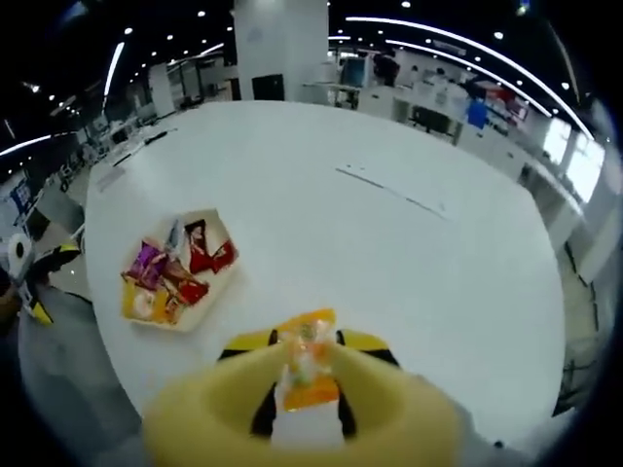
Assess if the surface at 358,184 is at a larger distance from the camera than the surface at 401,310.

Yep.

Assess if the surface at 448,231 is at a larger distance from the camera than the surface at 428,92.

Nope.

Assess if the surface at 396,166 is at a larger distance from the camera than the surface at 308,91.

Nope.

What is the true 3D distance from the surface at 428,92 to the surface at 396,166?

The distance is about 1.855m.

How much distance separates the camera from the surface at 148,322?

Depth: 0.182m.

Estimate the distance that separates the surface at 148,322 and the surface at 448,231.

approx 0.495m

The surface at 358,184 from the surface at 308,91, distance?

The distance is about 2.733m.

